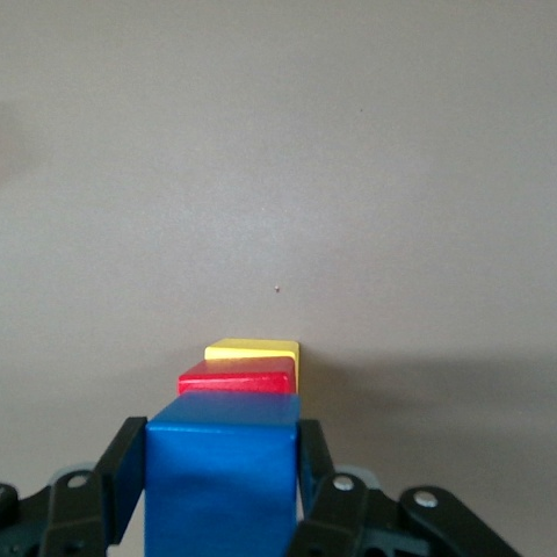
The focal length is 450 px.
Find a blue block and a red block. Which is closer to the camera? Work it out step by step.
Blue block: pixel (221, 475), depth: about 13.6 cm
Red block: pixel (246, 374), depth: about 19.0 cm
Comparison: 13.6 < 19.0
Closer: blue block
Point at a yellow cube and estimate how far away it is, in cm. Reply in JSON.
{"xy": [228, 348], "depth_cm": 25.2}
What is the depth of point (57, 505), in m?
0.106
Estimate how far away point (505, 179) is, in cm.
27.3
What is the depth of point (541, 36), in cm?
27.2
